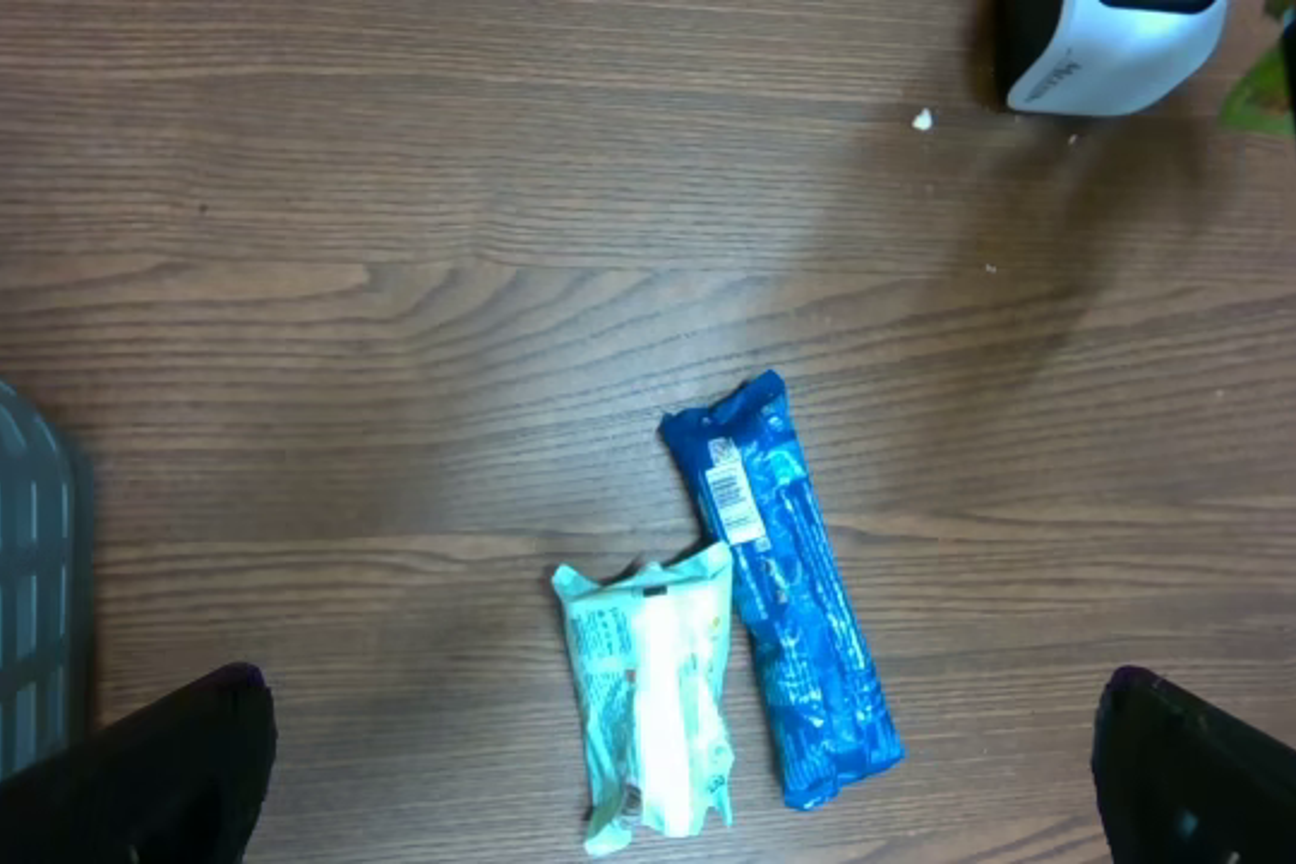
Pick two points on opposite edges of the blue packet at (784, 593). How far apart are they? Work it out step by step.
Physical size ≈ 18.5 cm
Endpoints: (720, 403), (848, 782)
Size in pixels = √((848 - 720)² + (782 - 403)²) = 400 px
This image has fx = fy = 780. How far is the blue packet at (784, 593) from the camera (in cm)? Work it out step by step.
Depth = focal length · physical size / size in pixels = 780 · 18.5 / 400 = 36.1 cm
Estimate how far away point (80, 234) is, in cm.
32.9
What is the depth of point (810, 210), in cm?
39.2
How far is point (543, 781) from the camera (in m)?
0.356
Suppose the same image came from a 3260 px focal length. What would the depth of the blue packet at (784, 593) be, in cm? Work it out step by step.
Depth = focal length · physical size / size in pixels = 3260 · 18.5 / 400 = 150.8 cm
